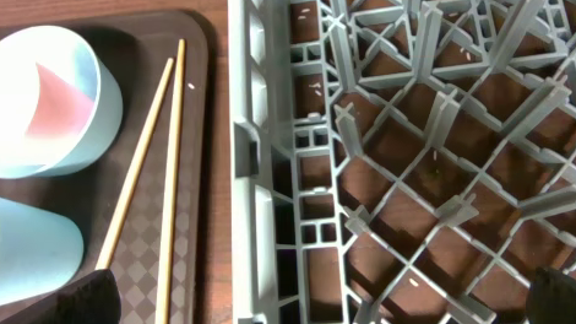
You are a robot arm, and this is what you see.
1. Along the viewing direction, how far away is the light-blue cup @ <9, 244> in mm? Digits only.
235
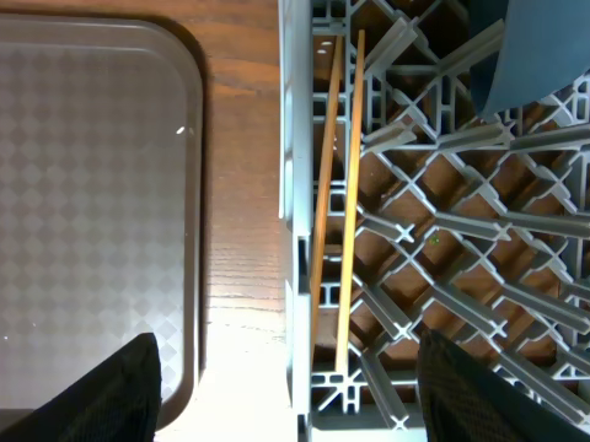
2. Along the viewing direction, how far away is the wooden chopstick @ <352, 186> in mm? Digits only.
274
